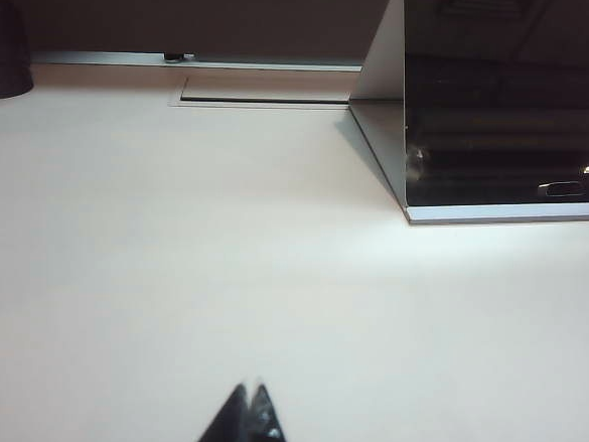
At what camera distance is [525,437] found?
0.232 meters

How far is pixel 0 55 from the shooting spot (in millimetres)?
530

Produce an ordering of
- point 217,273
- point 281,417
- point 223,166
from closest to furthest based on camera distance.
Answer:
point 281,417 < point 217,273 < point 223,166

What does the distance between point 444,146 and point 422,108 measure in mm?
39

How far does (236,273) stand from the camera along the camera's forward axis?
1.053ft

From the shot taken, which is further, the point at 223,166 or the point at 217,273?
the point at 223,166

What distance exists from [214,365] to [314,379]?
5.6 centimetres

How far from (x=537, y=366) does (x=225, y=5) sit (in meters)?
0.564

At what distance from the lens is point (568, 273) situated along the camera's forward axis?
0.340 metres

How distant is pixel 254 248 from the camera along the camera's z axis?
34.5 centimetres

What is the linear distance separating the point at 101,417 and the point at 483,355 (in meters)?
0.214

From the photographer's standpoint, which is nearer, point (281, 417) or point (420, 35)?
point (281, 417)

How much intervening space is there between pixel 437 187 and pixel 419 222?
39 millimetres

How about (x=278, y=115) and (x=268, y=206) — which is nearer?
(x=268, y=206)

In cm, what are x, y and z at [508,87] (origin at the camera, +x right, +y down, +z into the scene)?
(18.8, -11.7, 40.1)

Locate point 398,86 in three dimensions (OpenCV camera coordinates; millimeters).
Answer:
(121, -157, 534)

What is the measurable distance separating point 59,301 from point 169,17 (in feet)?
1.535

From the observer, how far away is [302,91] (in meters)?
0.627

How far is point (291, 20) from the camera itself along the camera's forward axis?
2.083ft

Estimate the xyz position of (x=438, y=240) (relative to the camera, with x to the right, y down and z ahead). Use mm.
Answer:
(115, 15, 366)

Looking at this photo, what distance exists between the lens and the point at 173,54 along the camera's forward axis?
66.4 cm

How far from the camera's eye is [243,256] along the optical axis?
0.337 m

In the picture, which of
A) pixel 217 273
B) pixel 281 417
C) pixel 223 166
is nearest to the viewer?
pixel 281 417
